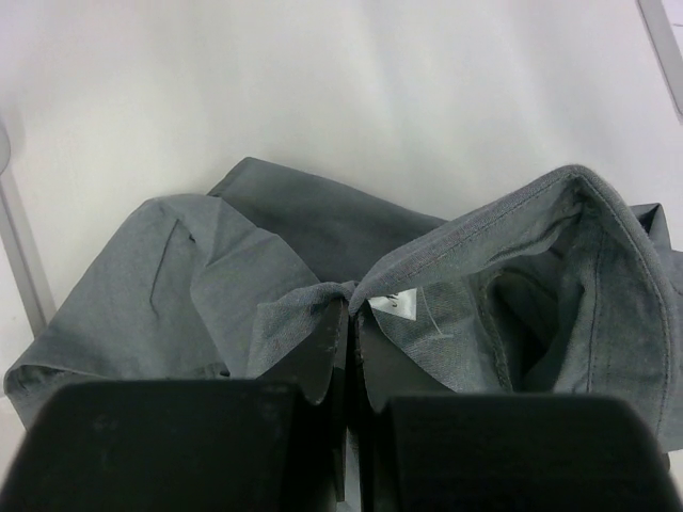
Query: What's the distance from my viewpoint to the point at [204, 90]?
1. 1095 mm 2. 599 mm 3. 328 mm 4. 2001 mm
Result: 3.
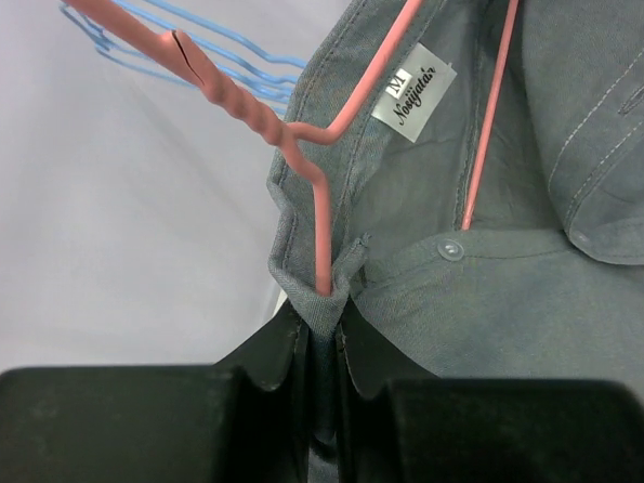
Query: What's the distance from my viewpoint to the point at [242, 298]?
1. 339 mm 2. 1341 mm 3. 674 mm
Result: 3.
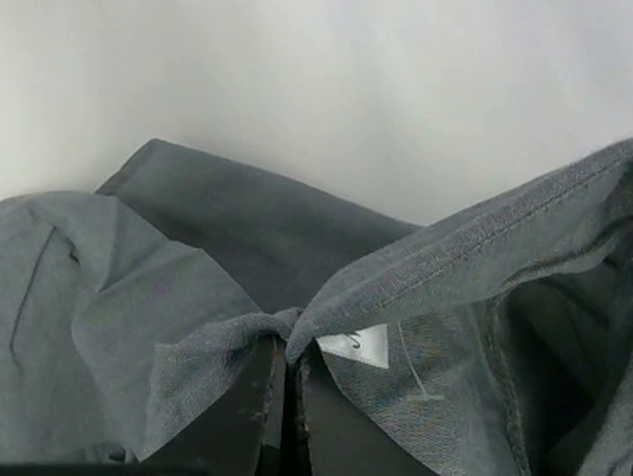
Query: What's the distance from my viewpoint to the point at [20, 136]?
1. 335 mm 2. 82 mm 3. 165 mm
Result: 1.
